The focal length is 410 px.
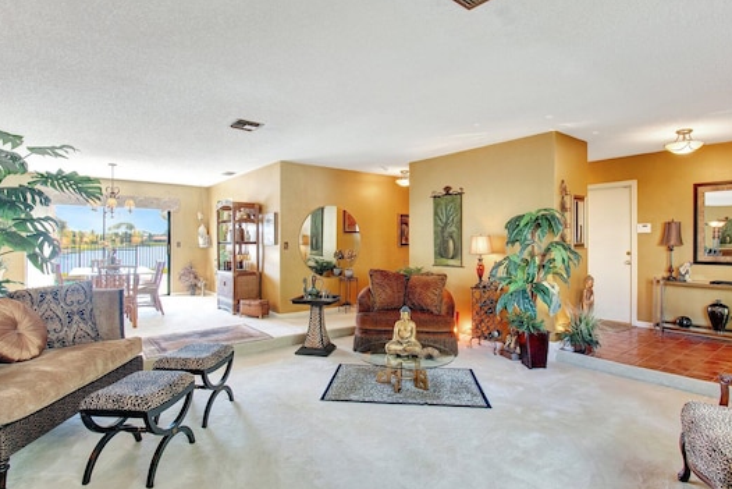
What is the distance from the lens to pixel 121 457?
8.48 feet

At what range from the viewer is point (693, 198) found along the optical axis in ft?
18.3

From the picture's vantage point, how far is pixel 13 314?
2.98m

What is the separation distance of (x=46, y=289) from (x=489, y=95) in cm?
407

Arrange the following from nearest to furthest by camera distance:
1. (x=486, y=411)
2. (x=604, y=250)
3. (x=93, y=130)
(x=486, y=411) → (x=93, y=130) → (x=604, y=250)

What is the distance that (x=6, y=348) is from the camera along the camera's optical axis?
2.80 meters

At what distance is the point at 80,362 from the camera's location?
2.93m

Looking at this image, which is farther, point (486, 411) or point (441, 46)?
point (486, 411)

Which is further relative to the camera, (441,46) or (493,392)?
(493,392)

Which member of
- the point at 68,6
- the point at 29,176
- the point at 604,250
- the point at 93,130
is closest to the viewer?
the point at 68,6

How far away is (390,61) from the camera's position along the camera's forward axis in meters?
2.97

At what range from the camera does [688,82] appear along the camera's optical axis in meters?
3.32

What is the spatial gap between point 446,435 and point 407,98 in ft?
9.15

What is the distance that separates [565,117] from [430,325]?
2663mm

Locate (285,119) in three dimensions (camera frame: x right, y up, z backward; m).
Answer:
(-0.85, 1.33, -4.37)

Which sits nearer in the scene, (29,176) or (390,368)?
(390,368)

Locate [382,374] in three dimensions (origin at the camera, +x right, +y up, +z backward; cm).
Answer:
(16, -125, -396)

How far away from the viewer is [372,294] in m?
5.18

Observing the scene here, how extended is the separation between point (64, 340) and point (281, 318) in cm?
351

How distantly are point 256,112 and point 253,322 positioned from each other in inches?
135

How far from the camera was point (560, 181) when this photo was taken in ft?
15.8

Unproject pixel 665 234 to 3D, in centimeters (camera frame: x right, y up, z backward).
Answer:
(422, 13, -574)

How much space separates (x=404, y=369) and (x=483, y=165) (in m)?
3.10
